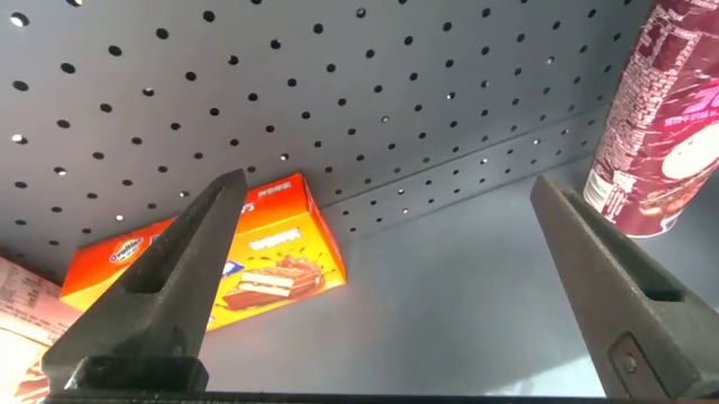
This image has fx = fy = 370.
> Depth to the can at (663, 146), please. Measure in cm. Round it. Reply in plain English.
The z-distance from the camera to the can at (663, 146) is 22 centimetres.
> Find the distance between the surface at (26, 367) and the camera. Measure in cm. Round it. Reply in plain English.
In camera coordinates, the surface at (26, 367) has a depth of 26 centimetres.
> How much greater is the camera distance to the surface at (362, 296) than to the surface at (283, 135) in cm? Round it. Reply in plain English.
Seen from the camera, the surface at (362, 296) lies further off than the surface at (283, 135) by about 6 centimetres.
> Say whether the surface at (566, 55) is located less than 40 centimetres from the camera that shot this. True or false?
True
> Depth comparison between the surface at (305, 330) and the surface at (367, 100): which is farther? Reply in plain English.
Between the surface at (305, 330) and the surface at (367, 100), the greater distance from the camera belongs to the surface at (305, 330).
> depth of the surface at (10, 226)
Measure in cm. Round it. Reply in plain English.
The camera is separated from the surface at (10, 226) by 23 centimetres.
